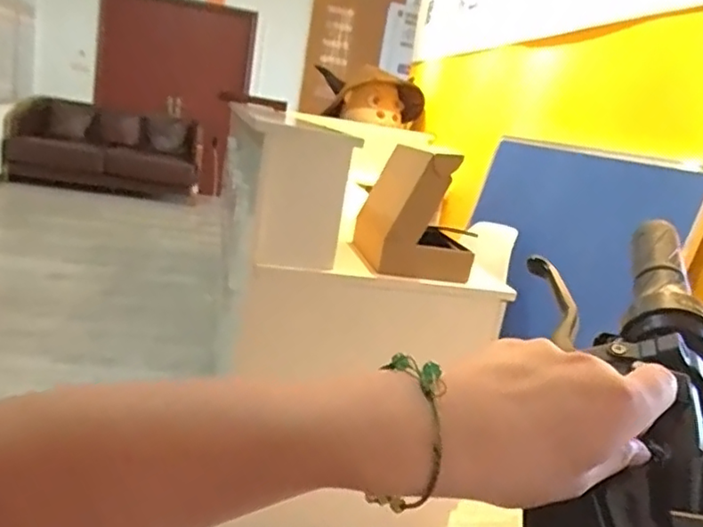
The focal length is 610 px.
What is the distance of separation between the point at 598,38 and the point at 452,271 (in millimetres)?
1272

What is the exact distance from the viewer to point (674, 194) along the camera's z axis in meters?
1.867

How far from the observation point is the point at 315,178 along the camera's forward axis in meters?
1.372

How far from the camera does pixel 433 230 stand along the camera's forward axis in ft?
5.156

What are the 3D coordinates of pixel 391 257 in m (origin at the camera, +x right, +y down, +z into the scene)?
(0.103, -0.015, 1.577)

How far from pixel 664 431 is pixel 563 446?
10.8 centimetres

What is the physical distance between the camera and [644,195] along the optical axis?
1993 millimetres

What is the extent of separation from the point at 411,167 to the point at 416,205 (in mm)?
186

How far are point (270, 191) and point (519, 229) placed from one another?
4.901 ft

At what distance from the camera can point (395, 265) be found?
158.7 centimetres

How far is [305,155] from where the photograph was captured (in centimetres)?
132.8

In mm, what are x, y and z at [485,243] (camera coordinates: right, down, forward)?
(577, -86, 2613)

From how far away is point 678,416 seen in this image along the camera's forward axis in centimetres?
32.2

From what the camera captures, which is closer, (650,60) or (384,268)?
(384,268)

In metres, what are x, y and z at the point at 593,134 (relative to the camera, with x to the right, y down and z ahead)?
(0.942, -0.499, 2.354)

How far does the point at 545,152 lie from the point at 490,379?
246.3 centimetres

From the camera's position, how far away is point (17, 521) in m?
0.253

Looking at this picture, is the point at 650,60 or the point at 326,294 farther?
the point at 650,60

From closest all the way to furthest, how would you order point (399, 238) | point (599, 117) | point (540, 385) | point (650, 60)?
point (540, 385) → point (399, 238) → point (650, 60) → point (599, 117)

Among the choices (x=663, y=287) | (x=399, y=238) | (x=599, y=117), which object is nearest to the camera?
(x=663, y=287)

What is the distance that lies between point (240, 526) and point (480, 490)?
1601 millimetres

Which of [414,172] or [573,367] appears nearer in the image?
[573,367]

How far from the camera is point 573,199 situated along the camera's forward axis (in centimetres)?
233.5
